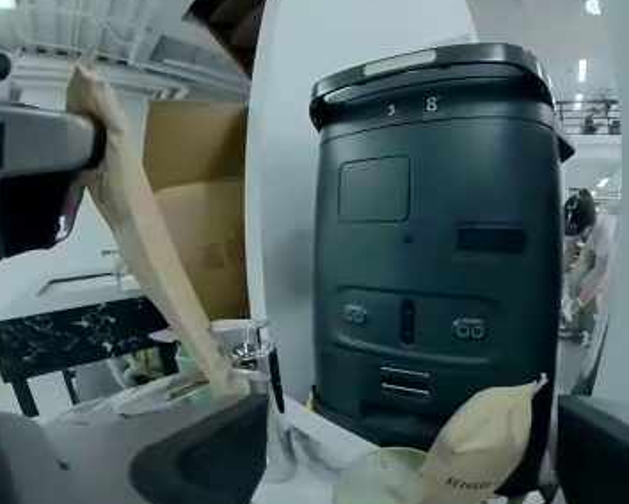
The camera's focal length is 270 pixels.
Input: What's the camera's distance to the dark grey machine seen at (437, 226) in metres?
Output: 0.425 metres
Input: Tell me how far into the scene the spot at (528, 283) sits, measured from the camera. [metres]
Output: 0.339 metres
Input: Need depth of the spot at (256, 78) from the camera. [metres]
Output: 0.770 metres
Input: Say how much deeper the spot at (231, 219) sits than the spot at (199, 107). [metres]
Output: 0.227 metres
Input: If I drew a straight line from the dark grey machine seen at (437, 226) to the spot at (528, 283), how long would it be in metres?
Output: 0.187 metres
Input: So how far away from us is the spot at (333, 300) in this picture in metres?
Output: 0.591 metres
